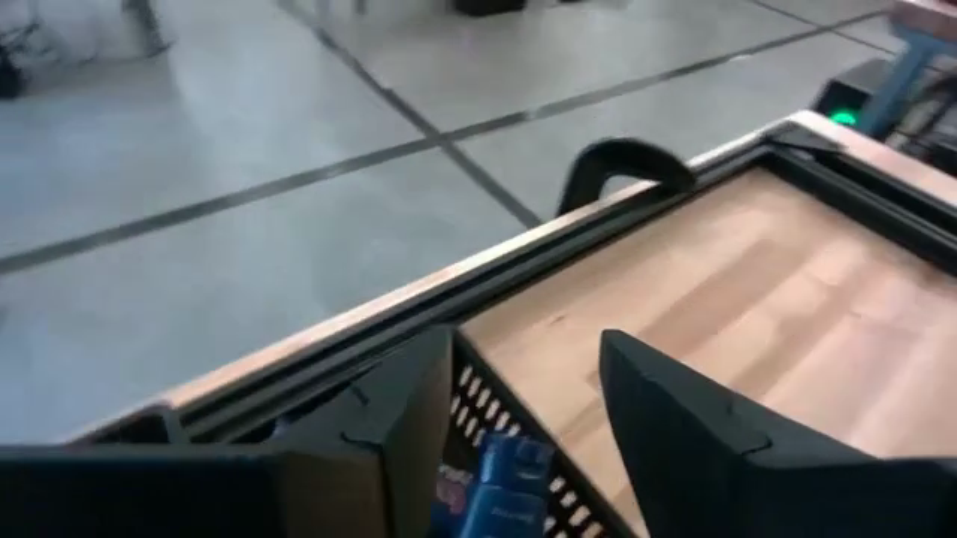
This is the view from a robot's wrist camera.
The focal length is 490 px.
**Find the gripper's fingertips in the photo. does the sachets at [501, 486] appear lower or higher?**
Lower

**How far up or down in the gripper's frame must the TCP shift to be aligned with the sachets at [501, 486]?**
Down 0.072 metres

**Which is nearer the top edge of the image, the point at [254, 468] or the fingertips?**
The fingertips

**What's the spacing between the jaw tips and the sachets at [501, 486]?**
Around 0.081 metres

